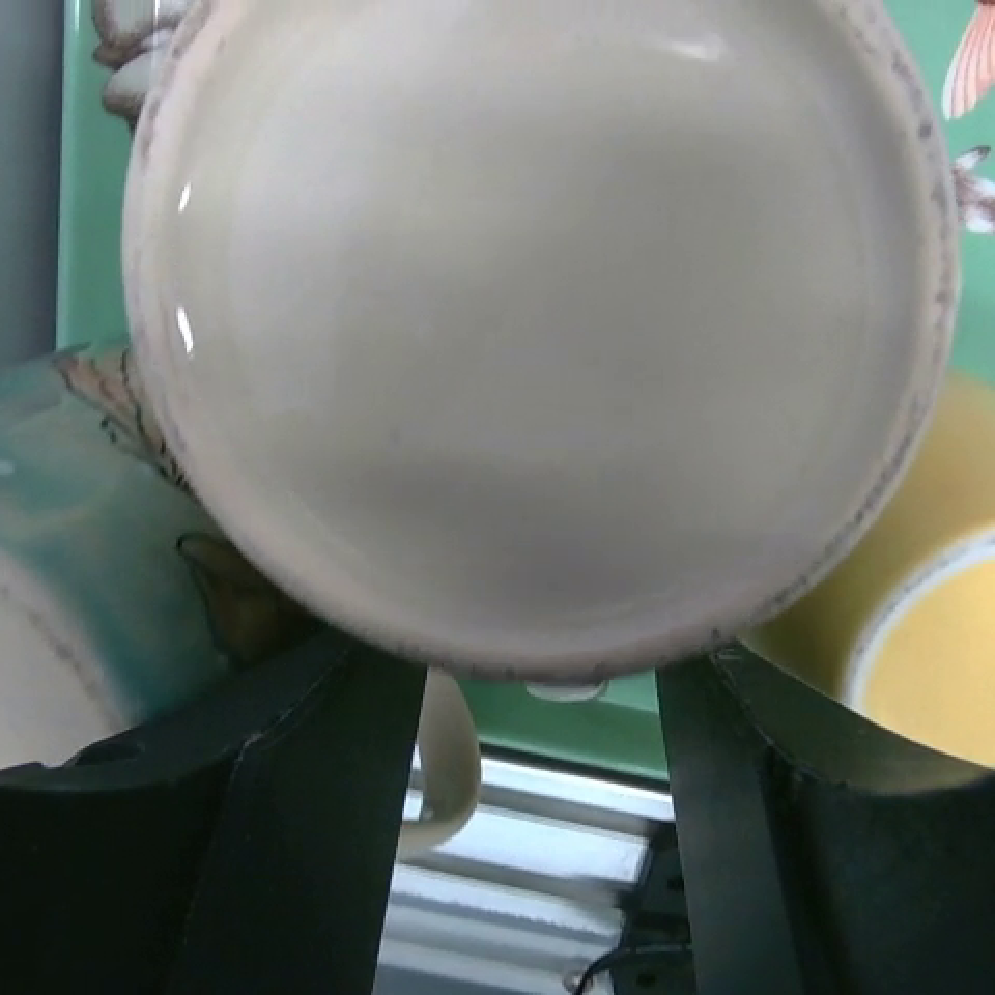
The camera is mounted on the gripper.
Wedging a spacer between the teal mug and the cream handle, should it be placed just left or right of the teal mug in the image?
A. right
B. left
A. right

Dragging the mouse pointer from the cream handle to the teal mug in this image, which way would it move, left or right?
A. right
B. left
B. left

If a photographer sorted just the teal mug and the cream handle into near and far layers, would the teal mug go in the background or the foreground?
A. the background
B. the foreground
B. the foreground

